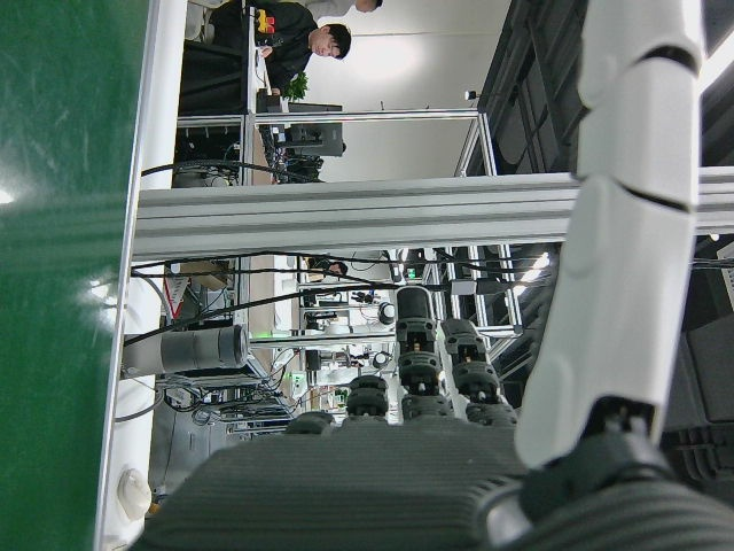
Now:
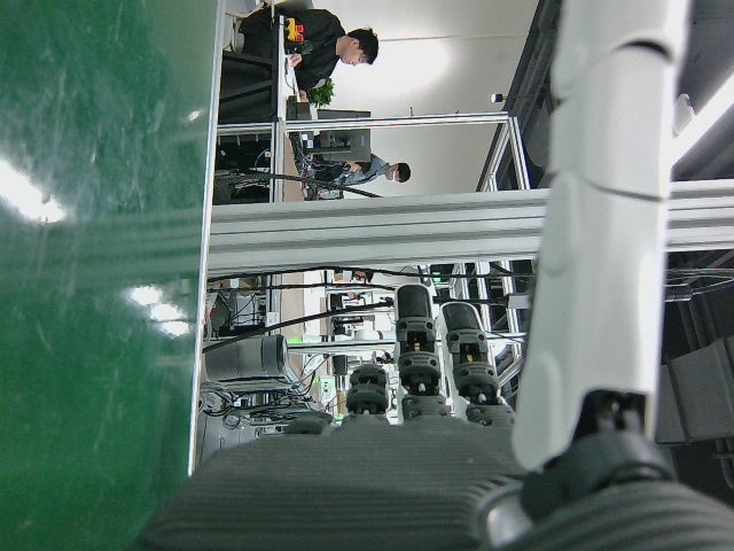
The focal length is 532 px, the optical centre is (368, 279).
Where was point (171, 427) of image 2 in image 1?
[80, 406]
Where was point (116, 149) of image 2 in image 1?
[7, 114]
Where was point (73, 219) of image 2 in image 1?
out of view
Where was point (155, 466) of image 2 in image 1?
[58, 444]
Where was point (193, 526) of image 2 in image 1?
on the gripper
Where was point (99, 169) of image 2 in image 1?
out of view
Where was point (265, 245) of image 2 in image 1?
[207, 229]
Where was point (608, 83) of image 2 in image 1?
moved
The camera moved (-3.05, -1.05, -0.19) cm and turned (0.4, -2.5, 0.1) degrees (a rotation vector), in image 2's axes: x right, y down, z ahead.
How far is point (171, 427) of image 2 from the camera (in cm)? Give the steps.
Match in image 1: (80, 406)
Lens distortion: small
With the camera's turn undone = (80, 406) rotated by (-0.4, 2.5, -0.1) degrees = (109, 408)
Disparity in x = 109 - 171 = -62 px
Pixels from centre = 109 - 368 = -259 px
Depth = (focal length · move right - pixels from centre · move ahead) / disparity = (532 · (-3.05) - (-259) · (-0.19)) / (-62) = (-1622.6 - 49.21) / (-62) = -1671.81 / (-62) = 27.0 cm
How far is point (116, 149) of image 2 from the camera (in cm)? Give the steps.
Match in image 1: (7, 114)
Lens distortion: small
With the camera's turn undone = (7, 114) rotated by (-0.4, 2.5, -0.1) degrees = (40, 123)
Disparity in x = 40 - 116 = -76 px
Pixels from centre = 40 - 368 = -328 px
Depth = (focal length · move right - pixels from centre · move ahead) / disparity = (532 · (-3.05) - (-328) · (-0.19)) / (-76) = (-1622.6 - 62.32) / (-76) = -1684.92 / (-76) = 22.2 cm
